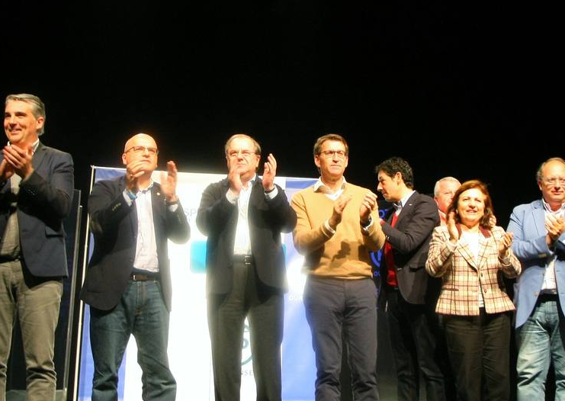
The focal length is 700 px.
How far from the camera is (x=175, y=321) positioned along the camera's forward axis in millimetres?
4989

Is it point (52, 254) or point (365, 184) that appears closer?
point (52, 254)

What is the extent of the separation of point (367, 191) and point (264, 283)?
76 cm

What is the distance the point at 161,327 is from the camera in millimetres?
3135

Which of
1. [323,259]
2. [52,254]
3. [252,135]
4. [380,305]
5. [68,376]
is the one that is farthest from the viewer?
[252,135]

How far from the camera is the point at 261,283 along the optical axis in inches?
129

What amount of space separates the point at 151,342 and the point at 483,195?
1.87 metres

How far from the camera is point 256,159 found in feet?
11.2

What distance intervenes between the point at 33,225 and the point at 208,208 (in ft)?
2.60

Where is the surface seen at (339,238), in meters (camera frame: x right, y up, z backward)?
(0.28, -0.19, -3.50)

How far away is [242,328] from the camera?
3.28m

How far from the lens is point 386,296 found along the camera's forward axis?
162 inches

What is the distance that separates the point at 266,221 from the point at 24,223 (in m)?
1.10

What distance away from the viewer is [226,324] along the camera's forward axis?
324cm

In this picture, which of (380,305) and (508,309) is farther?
(380,305)

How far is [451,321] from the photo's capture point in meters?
3.61

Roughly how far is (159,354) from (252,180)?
949 mm

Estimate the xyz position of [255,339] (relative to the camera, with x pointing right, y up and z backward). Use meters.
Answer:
(-0.13, -0.66, -3.28)

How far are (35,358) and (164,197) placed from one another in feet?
2.98

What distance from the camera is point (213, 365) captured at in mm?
3211

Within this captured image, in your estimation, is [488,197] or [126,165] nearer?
[126,165]

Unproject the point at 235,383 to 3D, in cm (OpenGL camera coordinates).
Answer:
(-22, -85, -321)

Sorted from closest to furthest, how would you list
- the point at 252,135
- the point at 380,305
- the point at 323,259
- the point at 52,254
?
the point at 52,254 → the point at 323,259 → the point at 380,305 → the point at 252,135
